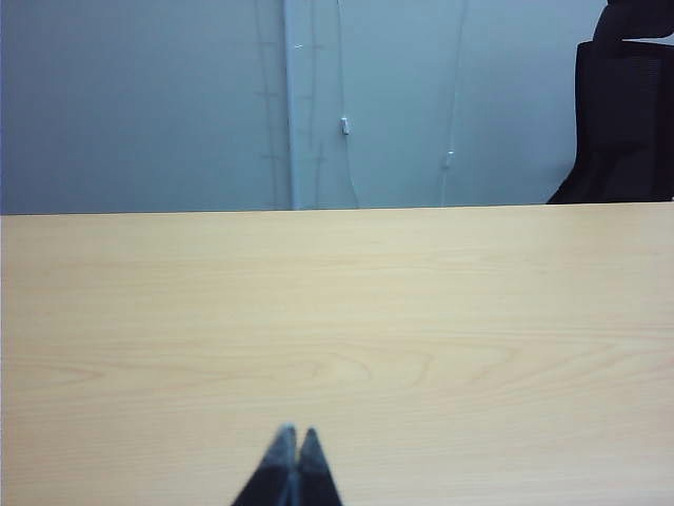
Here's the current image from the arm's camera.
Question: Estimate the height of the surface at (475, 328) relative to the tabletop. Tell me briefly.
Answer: It's 0.0 in up.

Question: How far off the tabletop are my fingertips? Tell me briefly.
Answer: I'd estimate 6.9 in.

